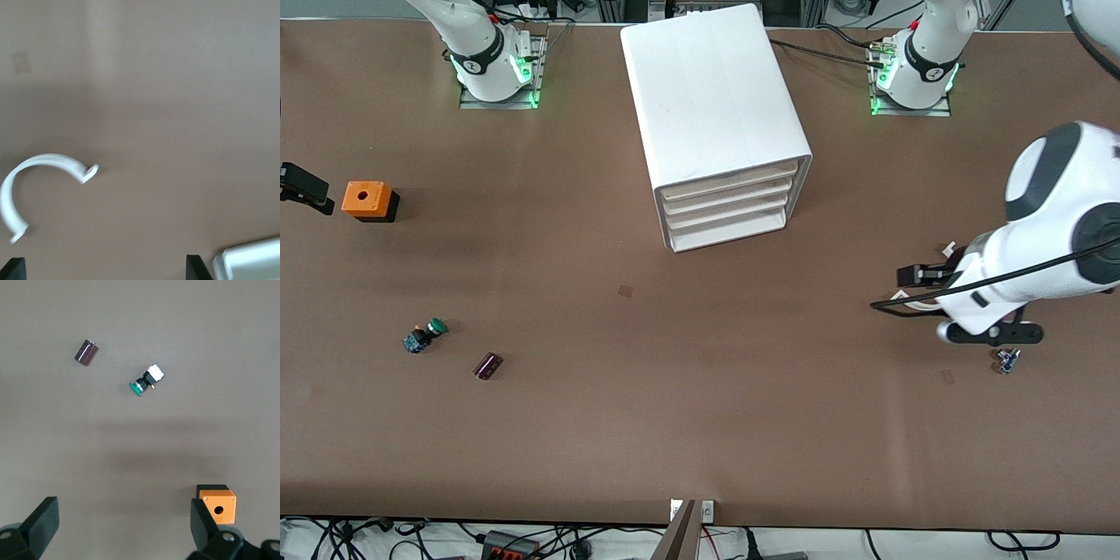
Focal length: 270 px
does the white curved strip at 35,160 fall within 20 centimetres of gripper tips
Return JSON. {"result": false}
